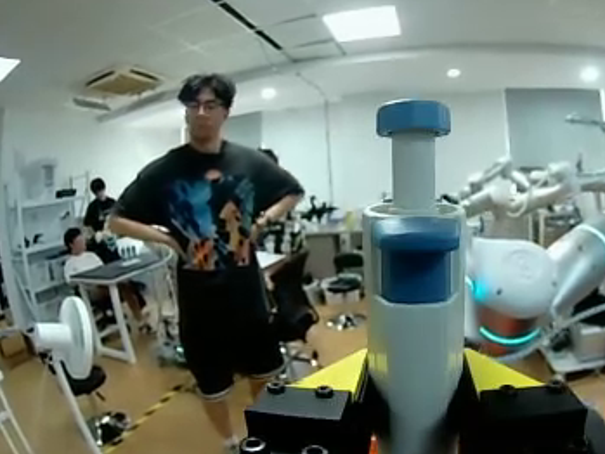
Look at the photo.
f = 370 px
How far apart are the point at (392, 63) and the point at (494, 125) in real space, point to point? Estimated: 2.03 m.
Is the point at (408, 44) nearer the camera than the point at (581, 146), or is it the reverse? It's the point at (408, 44).
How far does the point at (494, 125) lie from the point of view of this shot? Depth: 4.53 m.
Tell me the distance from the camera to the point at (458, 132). It's 4.68 m away.
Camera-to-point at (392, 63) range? Estimated at 3.58 m.
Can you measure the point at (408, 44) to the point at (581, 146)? It's about 3.17 m.
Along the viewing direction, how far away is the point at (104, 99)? 3.91 m, roughly.
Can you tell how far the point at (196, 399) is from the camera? That's 2.24 m.
